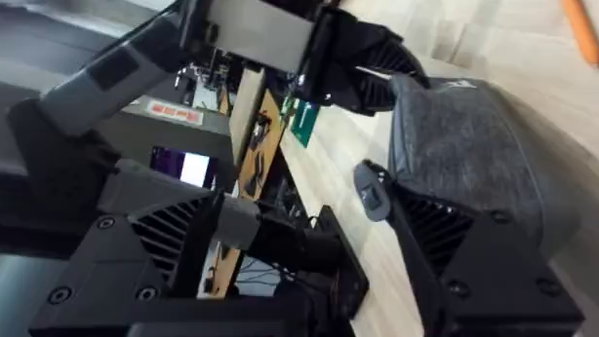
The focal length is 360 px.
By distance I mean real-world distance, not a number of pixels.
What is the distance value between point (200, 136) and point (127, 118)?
0.649 metres

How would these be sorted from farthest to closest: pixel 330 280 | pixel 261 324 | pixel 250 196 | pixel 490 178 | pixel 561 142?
pixel 250 196
pixel 330 280
pixel 561 142
pixel 490 178
pixel 261 324

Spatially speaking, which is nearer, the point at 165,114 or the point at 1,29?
the point at 165,114

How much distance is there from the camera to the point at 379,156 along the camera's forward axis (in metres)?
0.516

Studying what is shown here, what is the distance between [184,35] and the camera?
32.2 centimetres

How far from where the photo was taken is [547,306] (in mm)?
100

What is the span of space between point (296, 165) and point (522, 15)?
0.596 meters

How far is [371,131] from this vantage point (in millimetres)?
554

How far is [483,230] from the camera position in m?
0.130

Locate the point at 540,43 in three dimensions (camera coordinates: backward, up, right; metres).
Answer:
(-0.305, 0.108, 0.208)

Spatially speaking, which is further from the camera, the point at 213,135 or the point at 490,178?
the point at 213,135

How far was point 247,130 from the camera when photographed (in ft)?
8.199

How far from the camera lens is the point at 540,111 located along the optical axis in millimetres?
292

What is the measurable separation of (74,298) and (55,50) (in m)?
6.067

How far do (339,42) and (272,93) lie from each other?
1646mm

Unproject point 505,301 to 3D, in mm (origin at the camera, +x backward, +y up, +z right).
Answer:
(-102, -38, 59)

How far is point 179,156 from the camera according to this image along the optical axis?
2079 millimetres

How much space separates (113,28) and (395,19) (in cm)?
624.6

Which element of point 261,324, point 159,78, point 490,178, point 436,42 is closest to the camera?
point 261,324

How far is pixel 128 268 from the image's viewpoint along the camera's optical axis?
4.69 inches

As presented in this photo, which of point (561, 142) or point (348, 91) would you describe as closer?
point (561, 142)

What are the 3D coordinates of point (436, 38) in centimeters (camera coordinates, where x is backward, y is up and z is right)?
(-44.5, 16.4, 17.2)

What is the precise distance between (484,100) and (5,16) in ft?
22.922
